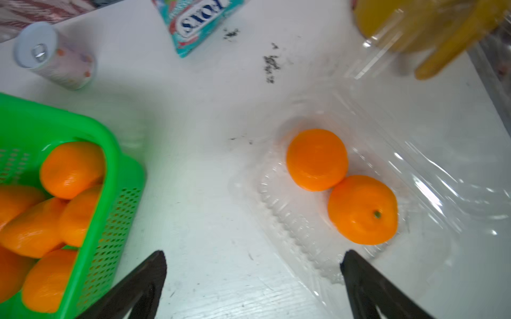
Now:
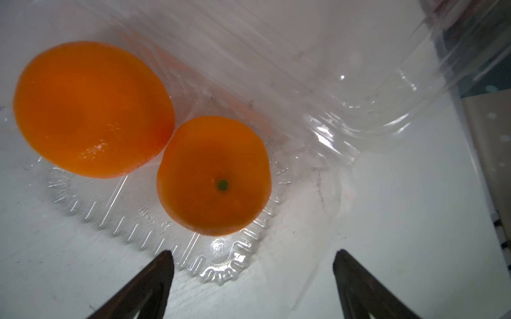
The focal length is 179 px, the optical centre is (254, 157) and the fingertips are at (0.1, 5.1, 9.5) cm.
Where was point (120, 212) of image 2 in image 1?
[287, 209]
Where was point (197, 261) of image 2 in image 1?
[323, 260]
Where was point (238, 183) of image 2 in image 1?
[384, 217]
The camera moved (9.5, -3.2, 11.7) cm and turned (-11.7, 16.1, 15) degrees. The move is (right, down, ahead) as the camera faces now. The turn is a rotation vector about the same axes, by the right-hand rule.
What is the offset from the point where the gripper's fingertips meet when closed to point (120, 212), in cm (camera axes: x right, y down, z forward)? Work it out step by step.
In image 1: (287, 209)
Lens distortion: small
Corrected for the turn = (287, 209) rotated by (11.7, -16.1, -15) degrees = (243, 167)
Shift in x = 243 - 120 = 123 px
Pixels from centre = 243 - 254 = -11 px
Depth = (focal length * move right - pixels from centre * move ahead) / shift = (179 * 9.5 - (-11) * 11.7) / 123 = (1700.5 - (-128.7)) / 123 = 1829.2 / 123 = 14.9 cm
Right of the camera ≈ -11.2 cm
Down from the camera ≈ 4.3 cm
From the fingertips = (right, down, depth) - fingertips = (-11.2, 4.3, 14.9) - (0.1, 5.1, 9.5) = (-11.3, -0.8, 5.4) cm
Between the fingers? no
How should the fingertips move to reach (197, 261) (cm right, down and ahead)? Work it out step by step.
In image 1: (323, 260)
Lens distortion: small
Corrected for the turn = (323, 260) rotated by (11.7, -16.1, -15) degrees = (283, 199)
Shift in x = 283 - 197 = 86 px
Pixels from centre = 283 - 254 = 29 px
Depth = (focal length * move right - pixels from centre * move ahead) / shift = (179 * 9.5 - 29 * 11.7) / 86 = (1700.5 - 339.3) / 86 = 1361.2 / 86 = 15.8 cm
Right of the camera ≈ -5.0 cm
Down from the camera ≈ 8.6 cm
From the fingertips = (right, down, depth) - fingertips = (-5.0, 8.6, 15.8) - (0.1, 5.1, 9.5) = (-5.1, 3.5, 6.3) cm
Between the fingers? no
